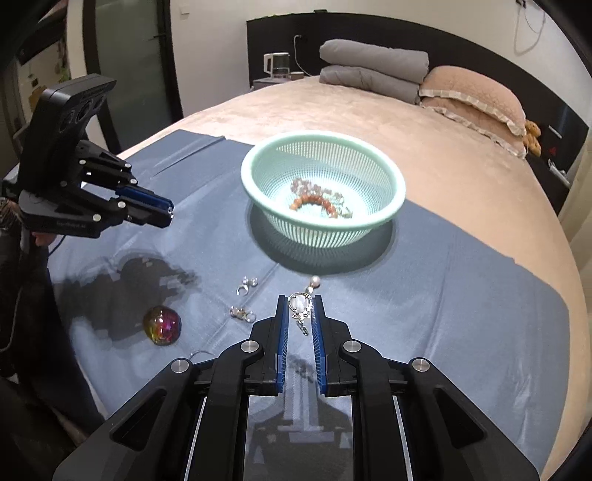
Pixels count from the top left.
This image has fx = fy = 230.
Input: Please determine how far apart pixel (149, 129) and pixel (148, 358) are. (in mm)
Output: 1788 mm.
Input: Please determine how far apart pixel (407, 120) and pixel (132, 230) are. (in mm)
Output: 891 mm.
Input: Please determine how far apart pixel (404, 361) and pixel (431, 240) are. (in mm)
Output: 183 mm.
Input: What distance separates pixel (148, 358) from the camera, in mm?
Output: 189 mm.
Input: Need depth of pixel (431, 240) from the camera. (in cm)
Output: 28.9 cm.
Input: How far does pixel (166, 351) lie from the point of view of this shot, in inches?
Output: 7.8 in.
